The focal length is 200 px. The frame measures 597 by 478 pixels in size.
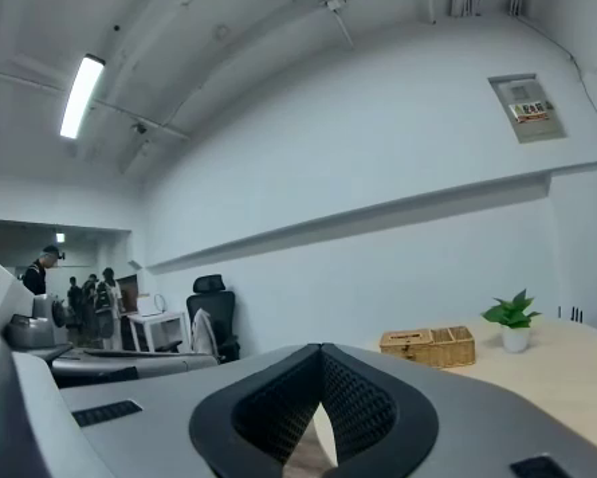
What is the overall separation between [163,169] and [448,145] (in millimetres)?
3578

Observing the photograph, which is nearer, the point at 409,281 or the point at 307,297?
the point at 409,281

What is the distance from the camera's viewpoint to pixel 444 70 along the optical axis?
38.96 inches

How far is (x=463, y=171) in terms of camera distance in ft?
3.138

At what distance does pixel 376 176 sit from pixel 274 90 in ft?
4.592

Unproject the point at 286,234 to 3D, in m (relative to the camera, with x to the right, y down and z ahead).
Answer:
(-0.105, -0.040, 1.743)

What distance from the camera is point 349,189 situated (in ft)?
4.387

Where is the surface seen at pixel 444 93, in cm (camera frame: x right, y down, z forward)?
(97.5, -102.8, 100.3)

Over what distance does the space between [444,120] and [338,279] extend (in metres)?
1.364

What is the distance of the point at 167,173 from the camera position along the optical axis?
8.949ft

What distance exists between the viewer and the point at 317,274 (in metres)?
1.576

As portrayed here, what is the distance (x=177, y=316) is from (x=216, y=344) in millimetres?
1164

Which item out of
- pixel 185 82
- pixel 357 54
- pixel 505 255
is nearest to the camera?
pixel 505 255

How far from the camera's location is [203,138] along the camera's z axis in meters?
2.291

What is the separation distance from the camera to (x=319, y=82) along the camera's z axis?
1507mm

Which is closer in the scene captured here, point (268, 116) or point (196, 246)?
point (268, 116)

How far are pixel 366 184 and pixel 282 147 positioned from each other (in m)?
0.824

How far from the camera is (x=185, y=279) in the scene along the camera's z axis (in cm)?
253.4

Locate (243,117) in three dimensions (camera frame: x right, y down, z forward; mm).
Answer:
(-601, -1265, 1942)

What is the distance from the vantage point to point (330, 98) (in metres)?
1.446

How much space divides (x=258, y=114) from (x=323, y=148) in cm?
89.0

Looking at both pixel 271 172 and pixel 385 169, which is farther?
pixel 271 172

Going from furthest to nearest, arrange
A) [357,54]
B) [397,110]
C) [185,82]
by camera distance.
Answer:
[185,82] > [357,54] > [397,110]
